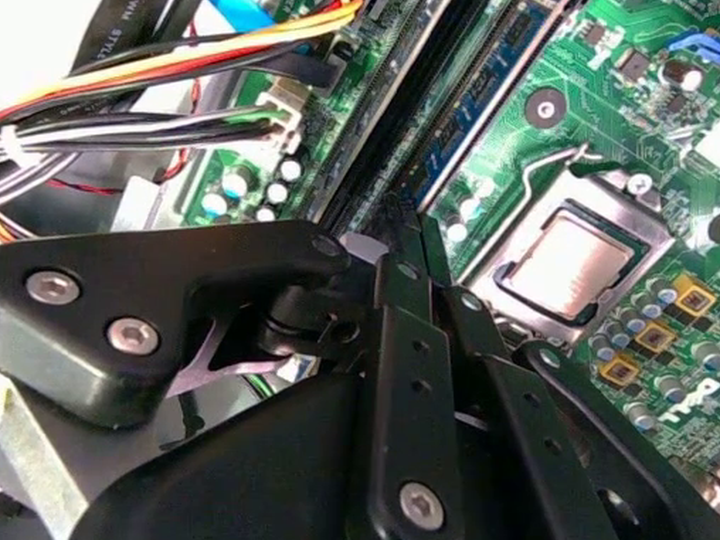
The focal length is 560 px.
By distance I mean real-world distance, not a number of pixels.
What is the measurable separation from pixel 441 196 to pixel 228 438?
0.12 meters

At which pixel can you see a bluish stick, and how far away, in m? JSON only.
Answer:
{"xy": [498, 77], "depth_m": 0.148}

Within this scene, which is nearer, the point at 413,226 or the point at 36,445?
the point at 36,445

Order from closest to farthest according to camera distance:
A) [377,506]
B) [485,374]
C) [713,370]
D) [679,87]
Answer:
1. [377,506]
2. [485,374]
3. [679,87]
4. [713,370]

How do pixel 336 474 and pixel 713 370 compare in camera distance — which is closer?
pixel 336 474

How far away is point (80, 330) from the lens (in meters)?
0.07

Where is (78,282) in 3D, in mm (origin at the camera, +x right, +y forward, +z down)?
(-39, 78, 2)

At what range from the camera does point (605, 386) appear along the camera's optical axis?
21.7 cm

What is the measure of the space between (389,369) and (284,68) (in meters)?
0.07

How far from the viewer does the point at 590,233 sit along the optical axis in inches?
6.98

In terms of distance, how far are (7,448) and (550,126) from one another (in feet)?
0.50

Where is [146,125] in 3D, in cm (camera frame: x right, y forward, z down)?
(-4.7, 12.3, -3.2)

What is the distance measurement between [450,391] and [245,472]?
0.04 meters

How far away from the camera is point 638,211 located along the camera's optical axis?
0.569 ft

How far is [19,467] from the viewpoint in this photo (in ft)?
0.24

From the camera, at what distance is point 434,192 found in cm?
17.1

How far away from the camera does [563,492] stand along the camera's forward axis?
7.7 cm

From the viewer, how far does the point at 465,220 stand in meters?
0.18
